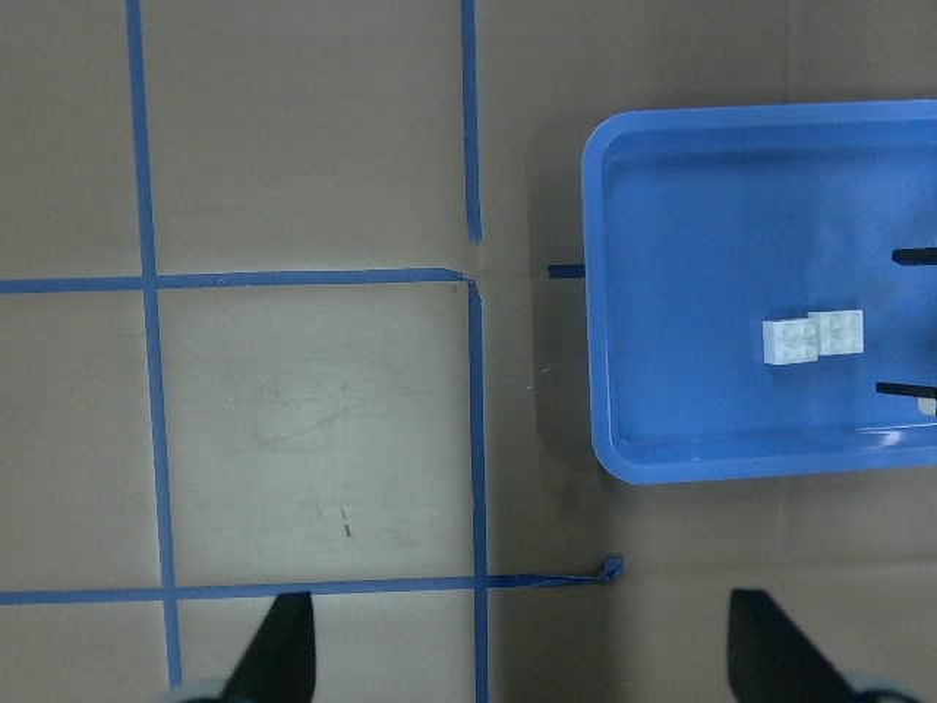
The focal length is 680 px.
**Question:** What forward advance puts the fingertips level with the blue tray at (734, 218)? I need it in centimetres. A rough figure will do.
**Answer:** 37 centimetres from the fingertips.

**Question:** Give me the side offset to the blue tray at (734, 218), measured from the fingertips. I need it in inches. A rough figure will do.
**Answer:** Something like 7 inches to the right.

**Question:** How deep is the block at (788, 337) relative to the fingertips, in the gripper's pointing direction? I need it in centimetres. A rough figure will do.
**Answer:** Around 35 centimetres forward.

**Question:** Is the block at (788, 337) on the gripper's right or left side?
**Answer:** Going by the photo, right.

